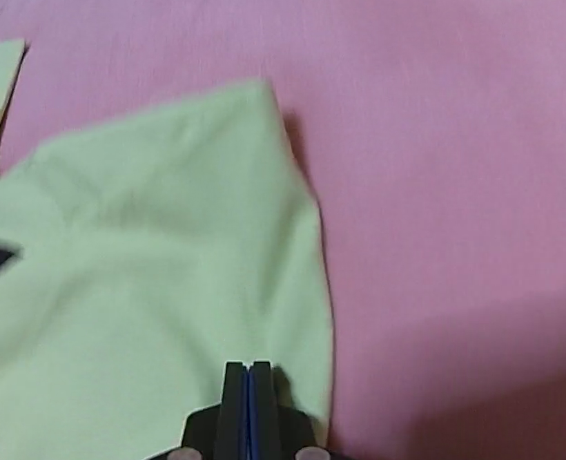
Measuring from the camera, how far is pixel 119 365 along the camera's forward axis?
13.1cm

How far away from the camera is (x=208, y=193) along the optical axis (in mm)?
135

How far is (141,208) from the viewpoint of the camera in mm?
145

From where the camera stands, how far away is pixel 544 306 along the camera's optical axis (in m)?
0.084

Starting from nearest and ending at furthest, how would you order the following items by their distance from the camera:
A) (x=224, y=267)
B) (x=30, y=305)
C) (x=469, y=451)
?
(x=469, y=451), (x=224, y=267), (x=30, y=305)

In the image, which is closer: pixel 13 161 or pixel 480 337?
pixel 480 337

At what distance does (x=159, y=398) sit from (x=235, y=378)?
0.036 m

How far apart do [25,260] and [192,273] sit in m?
0.099

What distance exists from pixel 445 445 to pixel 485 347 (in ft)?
0.080

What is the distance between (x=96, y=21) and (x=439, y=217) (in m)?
0.281

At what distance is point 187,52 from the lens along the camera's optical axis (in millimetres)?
190

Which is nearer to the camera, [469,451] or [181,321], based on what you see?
[469,451]

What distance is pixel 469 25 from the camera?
12.4cm

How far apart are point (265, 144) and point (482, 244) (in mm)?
69

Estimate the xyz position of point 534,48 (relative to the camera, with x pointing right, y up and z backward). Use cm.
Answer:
(8.1, 5.9, -10.8)

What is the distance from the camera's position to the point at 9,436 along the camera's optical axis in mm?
145

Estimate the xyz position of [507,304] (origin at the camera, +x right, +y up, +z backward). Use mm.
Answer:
(53, -16, -88)

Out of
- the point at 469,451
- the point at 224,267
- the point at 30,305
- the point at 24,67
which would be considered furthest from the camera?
the point at 24,67

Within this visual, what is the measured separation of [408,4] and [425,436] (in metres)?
0.144

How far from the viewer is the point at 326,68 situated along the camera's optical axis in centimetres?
14.3

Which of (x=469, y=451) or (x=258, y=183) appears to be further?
(x=258, y=183)

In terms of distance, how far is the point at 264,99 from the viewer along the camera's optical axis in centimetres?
13.3

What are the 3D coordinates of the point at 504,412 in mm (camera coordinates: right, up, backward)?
(52, -40, -81)
